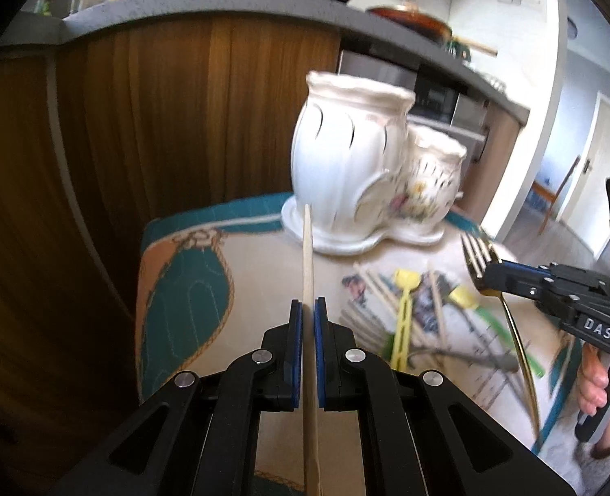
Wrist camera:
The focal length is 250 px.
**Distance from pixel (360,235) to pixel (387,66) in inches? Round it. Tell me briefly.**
The distance is about 16 inches.

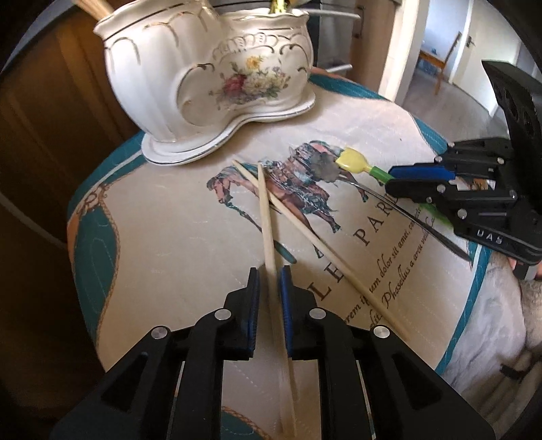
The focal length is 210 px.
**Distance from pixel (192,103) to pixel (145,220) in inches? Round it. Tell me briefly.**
The distance is about 4 inches.

